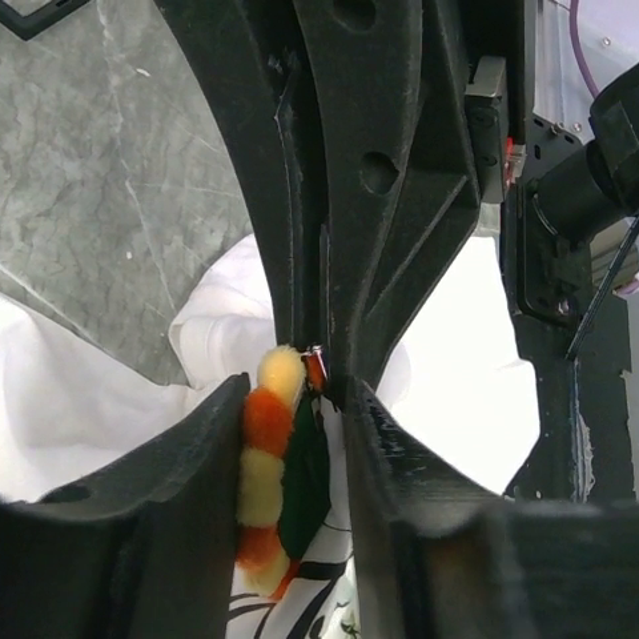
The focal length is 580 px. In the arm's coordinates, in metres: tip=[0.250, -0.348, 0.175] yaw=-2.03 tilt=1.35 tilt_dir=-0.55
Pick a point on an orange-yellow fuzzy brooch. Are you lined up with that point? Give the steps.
Orange-yellow fuzzy brooch: at (269, 459)
Where the gripper would land if it went straight down: (298, 390)
Gap right in the picture ≈ -0.009 m
Gap up in the picture ≈ -0.020 m
Picture right, in the arm's axes = (cos(yaw), sin(yaw)) = (cos(-2.03), sin(-2.03)) = (-0.443, -0.896)
Picture up, in the arm's axes = (-sin(yaw), cos(yaw)) = (0.896, -0.443)
Move = gap right × picture right + gap up × picture up = -0.009 × (-0.443, -0.896) + (-0.020) × (0.896, -0.443) = (-0.014, 0.017) m
Target = tip + move = (0.250, -0.348) + (-0.014, 0.017) = (0.236, -0.331) m
Length of the move = √((-0.014)² + 0.017²) = 0.022 m
Lined up (within 0.02 m)? 0.022 ≥ 0.02, so no
